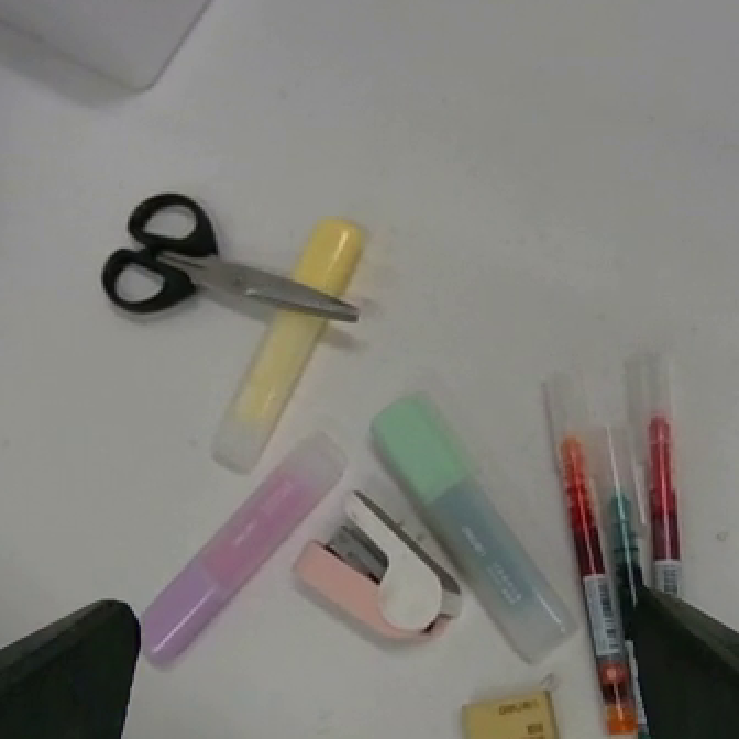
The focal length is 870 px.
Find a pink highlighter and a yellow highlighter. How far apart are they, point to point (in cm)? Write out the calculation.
Pink highlighter: at (265, 520), depth ≈ 37.3 cm
Yellow highlighter: at (328, 260), depth ≈ 38.5 cm
Difference in the image plane ≈ 11.8 cm
Depth difference = 38.5 − 37.3 = 1.2 cm
Distance = √(difference in the image plane² + depth difference²) = √(11.8² + 1.2²) = 11.9 cm
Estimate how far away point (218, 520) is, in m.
0.392
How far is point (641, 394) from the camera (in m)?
0.340
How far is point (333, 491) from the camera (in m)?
0.375
